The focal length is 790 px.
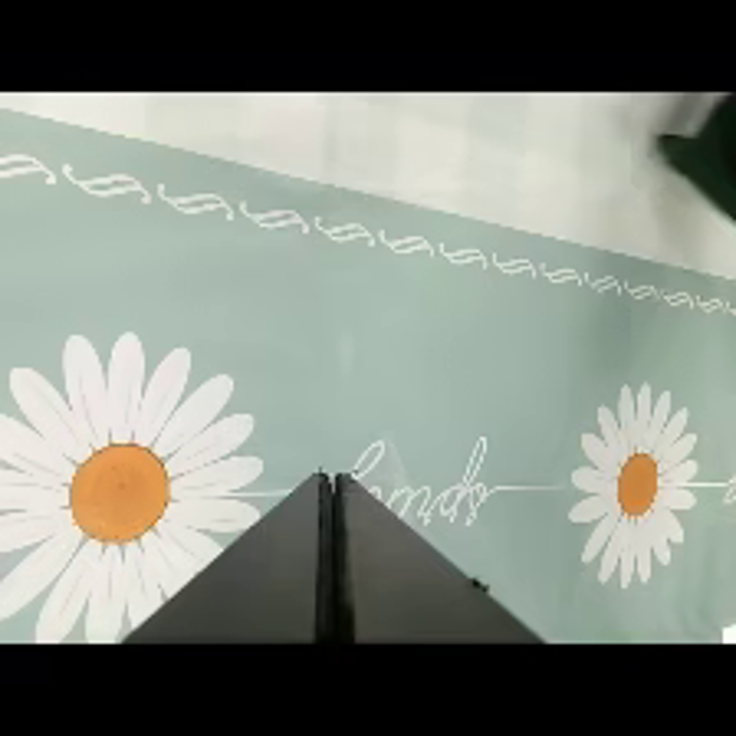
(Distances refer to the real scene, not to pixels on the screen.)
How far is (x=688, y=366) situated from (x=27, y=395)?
0.38 m

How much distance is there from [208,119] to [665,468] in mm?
334

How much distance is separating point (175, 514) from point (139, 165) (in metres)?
0.13

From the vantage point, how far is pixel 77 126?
0.28 metres

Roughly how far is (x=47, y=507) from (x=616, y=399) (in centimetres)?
30.7

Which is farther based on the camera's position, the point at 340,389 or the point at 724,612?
the point at 724,612

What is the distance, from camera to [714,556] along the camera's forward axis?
19.93 inches

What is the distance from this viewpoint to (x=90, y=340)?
0.928ft

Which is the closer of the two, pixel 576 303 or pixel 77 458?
pixel 77 458

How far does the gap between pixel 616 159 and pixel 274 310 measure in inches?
8.85

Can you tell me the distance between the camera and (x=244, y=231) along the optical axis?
313 millimetres

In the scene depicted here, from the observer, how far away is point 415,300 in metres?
0.36

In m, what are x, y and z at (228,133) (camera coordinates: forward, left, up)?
(0.306, 0.044, 0.096)

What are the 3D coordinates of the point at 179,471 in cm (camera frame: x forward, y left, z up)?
(30.5, 6.3, -3.5)

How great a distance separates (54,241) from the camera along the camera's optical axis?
0.27m

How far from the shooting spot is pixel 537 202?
0.40 metres

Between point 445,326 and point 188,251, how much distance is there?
13.0 cm

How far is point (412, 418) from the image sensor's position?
365 millimetres

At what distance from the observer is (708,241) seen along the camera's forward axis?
47.9 cm

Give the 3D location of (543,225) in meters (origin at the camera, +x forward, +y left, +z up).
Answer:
(0.402, -0.102, 0.079)

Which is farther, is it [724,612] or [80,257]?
[724,612]
